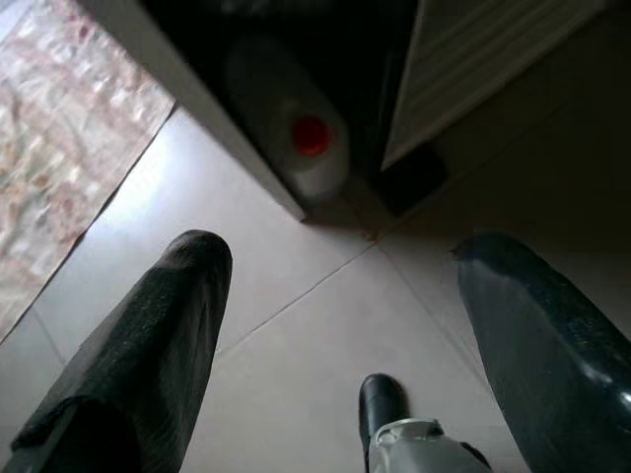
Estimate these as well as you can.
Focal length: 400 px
the red cap real width	1.7 inches
the patterned mat depth value	29.9 inches
the red cap z distance from camera	17.2 inches
